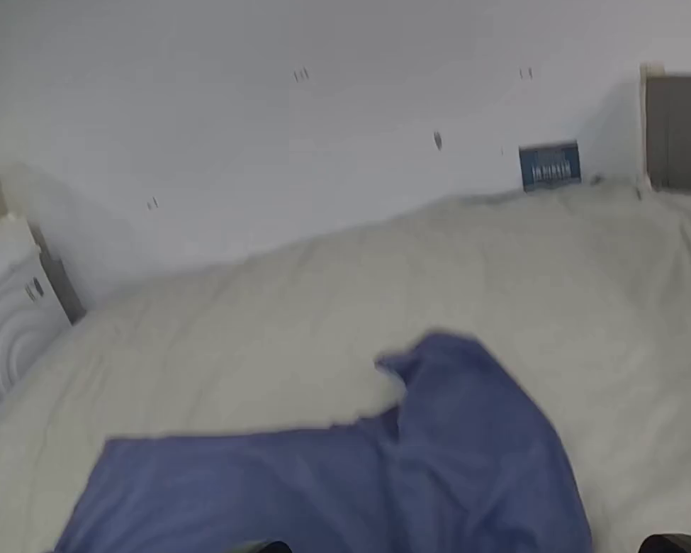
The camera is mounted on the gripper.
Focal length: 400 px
How far from the camera would you say the spot at pixel column 140, row 493 is?

0.425 metres or so.

If you measured straight from the spot at pixel column 282, row 419 to the spot at pixel column 205, row 552 with a ruler, what would you get?

They're about 0.181 metres apart.

in the picture how much farther away the spot at pixel column 282, row 419 is than the spot at pixel column 205, row 552

It's 0.141 metres deeper.

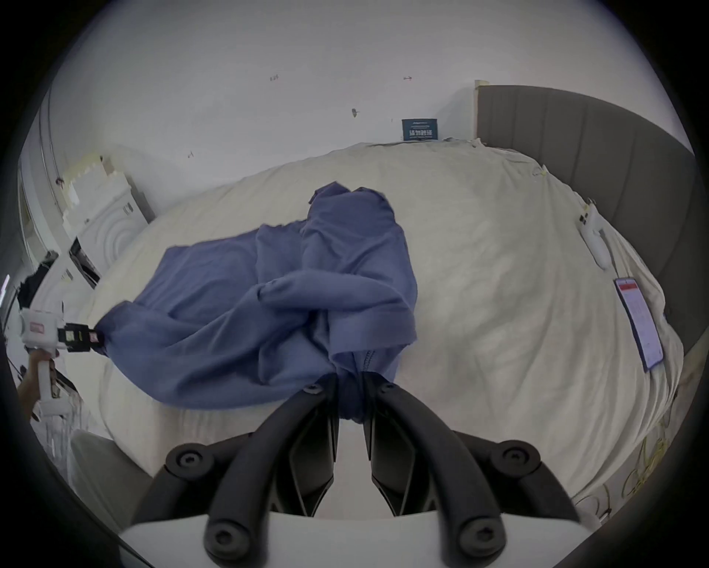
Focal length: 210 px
How far from the camera would you say the spot at pixel column 343, row 430 is?

0.155 metres or so.

If you measured straight from the spot at pixel column 343, row 430 to the spot at pixel column 225, row 235 with a ruler, what would you get?

They're about 0.464 metres apart.

in the picture how much farther away the spot at pixel column 225, row 235 is than the spot at pixel column 503, row 401

It's 0.282 metres deeper.

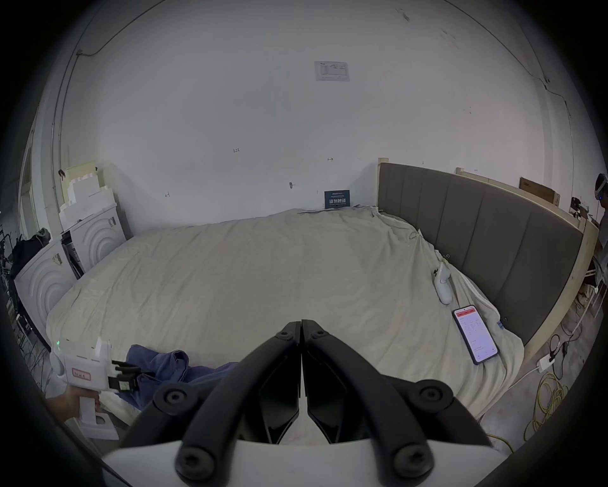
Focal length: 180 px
How far from the camera would you say the spot at pixel column 338, row 143 is?

1.042 metres or so.

If you measured straight from the spot at pixel column 338, row 143 to the spot at pixel column 291, row 281 with a ruler, what would you get?

They're about 0.953 metres apart.

in the picture how much farther away the spot at pixel column 408, row 266 is than the spot at pixel column 180, row 333

It's 0.156 metres deeper.

